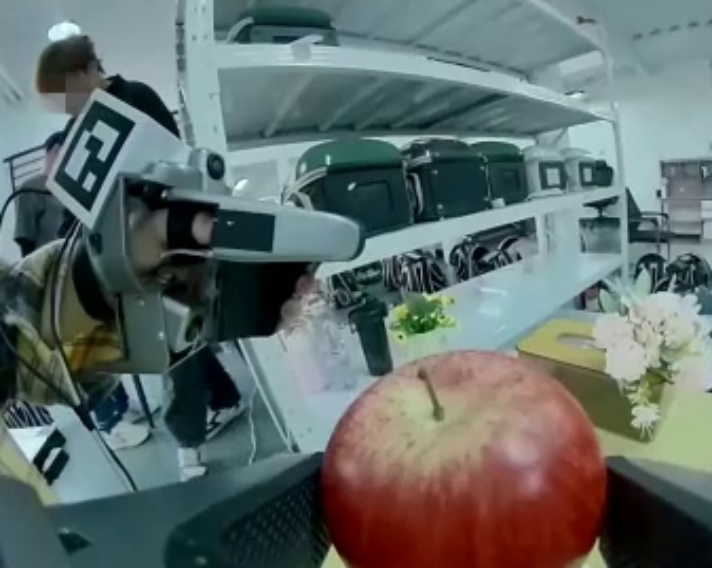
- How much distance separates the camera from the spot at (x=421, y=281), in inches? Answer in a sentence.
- The spot at (x=421, y=281) is at a depth of 95.7 in.
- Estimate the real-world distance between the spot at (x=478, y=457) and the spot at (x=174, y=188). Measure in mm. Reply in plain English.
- Straight-line distance, the spot at (x=478, y=457) to the spot at (x=174, y=188): 189 mm.
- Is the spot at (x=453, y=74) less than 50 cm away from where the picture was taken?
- No.
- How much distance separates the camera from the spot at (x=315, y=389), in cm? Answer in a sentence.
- The z-distance from the camera to the spot at (x=315, y=389) is 87.0 cm.
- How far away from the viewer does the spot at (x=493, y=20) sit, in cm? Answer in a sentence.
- The distance from the camera to the spot at (x=493, y=20) is 108.1 cm.
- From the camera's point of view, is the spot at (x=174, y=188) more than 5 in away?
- Yes.
